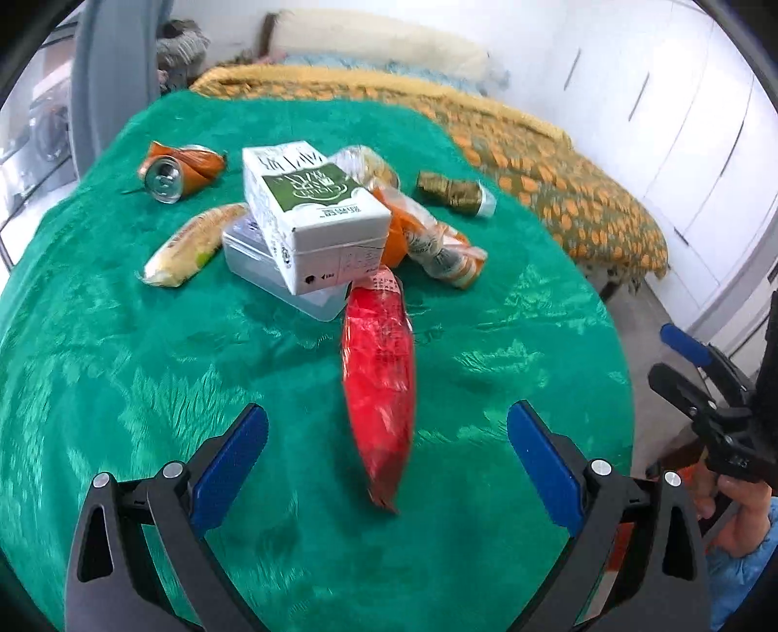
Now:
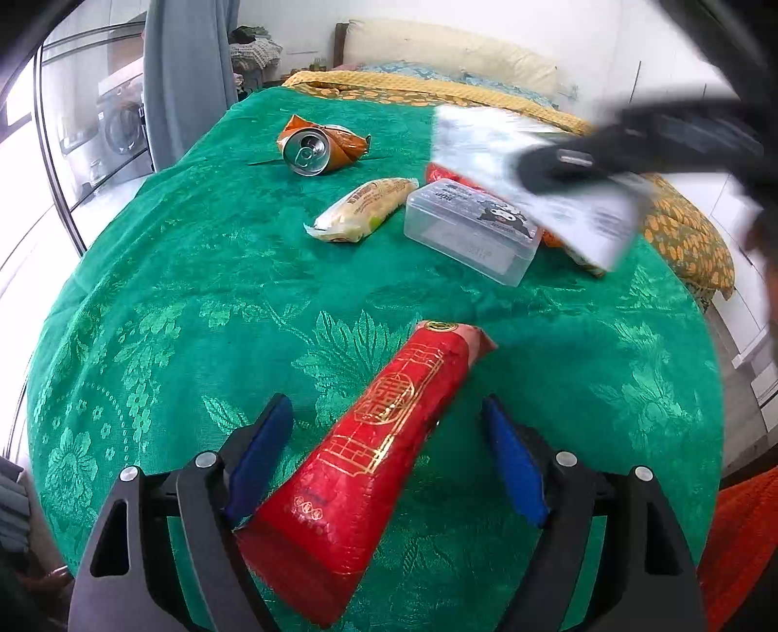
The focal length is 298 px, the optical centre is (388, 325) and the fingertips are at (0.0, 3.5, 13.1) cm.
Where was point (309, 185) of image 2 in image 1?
[164, 215]
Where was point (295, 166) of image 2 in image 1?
[156, 194]
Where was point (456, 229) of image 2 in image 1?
[262, 265]
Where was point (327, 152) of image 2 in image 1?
[181, 179]
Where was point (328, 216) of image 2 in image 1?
[153, 263]
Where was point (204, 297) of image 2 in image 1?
[66, 353]
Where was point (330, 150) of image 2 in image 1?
[183, 176]
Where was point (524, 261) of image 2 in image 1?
[338, 292]
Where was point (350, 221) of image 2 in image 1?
[166, 269]
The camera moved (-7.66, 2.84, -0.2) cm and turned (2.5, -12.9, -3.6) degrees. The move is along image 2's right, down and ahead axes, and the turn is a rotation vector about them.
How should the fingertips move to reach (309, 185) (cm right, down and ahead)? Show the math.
Match in image 1: (164, 215)
Lens distortion: too large to triangulate
Depth ≈ 25.0 cm
Right of the camera ≈ -7.4 cm
Down from the camera ≈ -13.1 cm
From the fingertips = (right, down, depth) - fingertips = (-7.4, -13.1, 25.0) - (0.0, 3.5, 13.1) = (-7.4, -16.6, 11.9) cm
Would closing now pinch that exact spot? no
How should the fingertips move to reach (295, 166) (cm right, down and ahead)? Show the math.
Match in image 1: (156, 194)
Lens distortion: too large to triangulate
Depth ≈ 26.0 cm
Right of the camera ≈ -9.3 cm
Down from the camera ≈ -16.2 cm
From the fingertips = (right, down, depth) - fingertips = (-9.3, -16.2, 26.0) - (0.0, 3.5, 13.1) = (-9.3, -19.7, 12.9) cm
Would closing now pinch that exact spot? no
